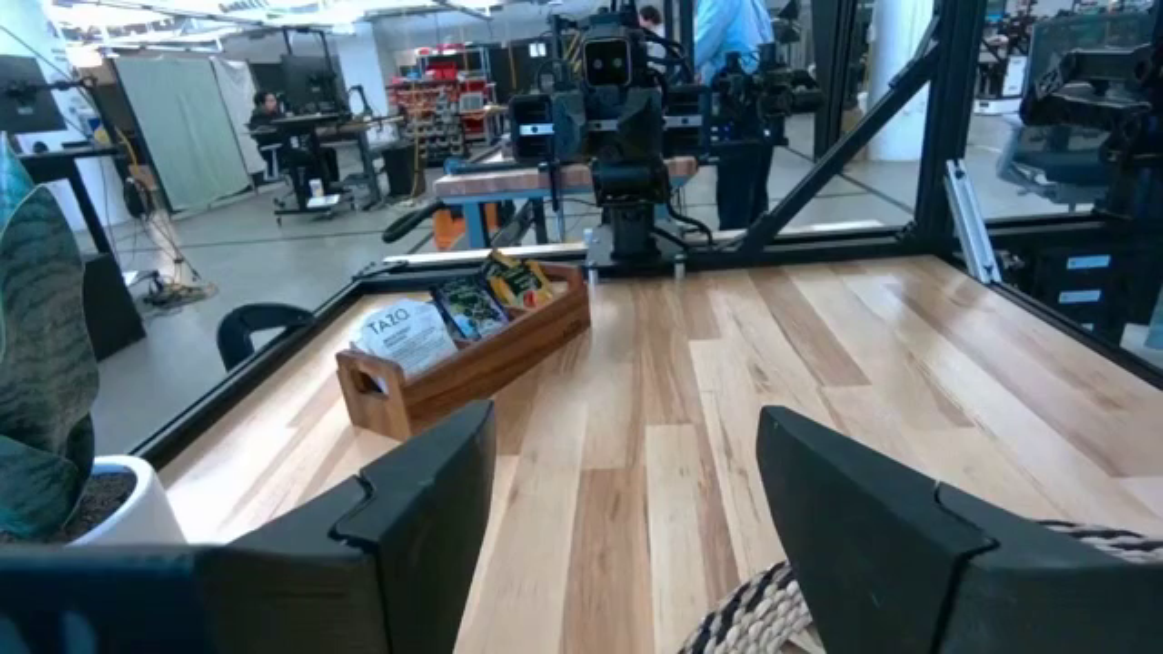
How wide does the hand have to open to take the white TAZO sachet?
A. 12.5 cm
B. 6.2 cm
B.
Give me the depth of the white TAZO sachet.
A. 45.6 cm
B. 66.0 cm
A.
